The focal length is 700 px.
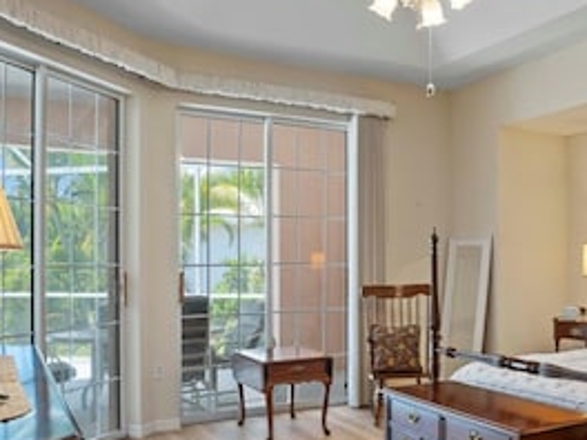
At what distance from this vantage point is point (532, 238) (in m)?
5.97

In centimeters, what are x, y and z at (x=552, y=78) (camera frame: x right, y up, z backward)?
(200, 110, -522)

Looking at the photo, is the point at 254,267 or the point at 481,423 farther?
the point at 254,267

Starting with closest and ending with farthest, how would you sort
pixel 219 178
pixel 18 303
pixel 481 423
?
pixel 481 423 → pixel 18 303 → pixel 219 178

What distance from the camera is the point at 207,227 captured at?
5.79 meters

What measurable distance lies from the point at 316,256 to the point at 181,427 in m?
1.75

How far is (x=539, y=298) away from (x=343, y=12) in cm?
292

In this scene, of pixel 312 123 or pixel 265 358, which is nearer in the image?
pixel 265 358

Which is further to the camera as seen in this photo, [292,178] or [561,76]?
[292,178]

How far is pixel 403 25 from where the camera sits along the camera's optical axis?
18.7 feet

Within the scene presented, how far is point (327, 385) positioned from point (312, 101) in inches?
91.4

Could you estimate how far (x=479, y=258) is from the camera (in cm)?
606

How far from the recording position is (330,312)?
617cm

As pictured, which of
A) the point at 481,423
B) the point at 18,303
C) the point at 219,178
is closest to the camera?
the point at 481,423

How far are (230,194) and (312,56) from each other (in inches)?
50.1

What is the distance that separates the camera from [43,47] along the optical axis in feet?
15.4

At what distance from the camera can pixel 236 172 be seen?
5.95 meters

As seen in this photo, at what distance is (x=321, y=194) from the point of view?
6.22 m

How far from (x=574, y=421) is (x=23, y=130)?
3.64m

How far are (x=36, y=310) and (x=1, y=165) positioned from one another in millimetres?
882

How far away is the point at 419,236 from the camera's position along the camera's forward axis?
636cm

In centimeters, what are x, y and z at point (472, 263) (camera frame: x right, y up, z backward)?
(161, -39, -613)

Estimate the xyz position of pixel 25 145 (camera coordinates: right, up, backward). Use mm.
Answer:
(-1551, 430, -4759)
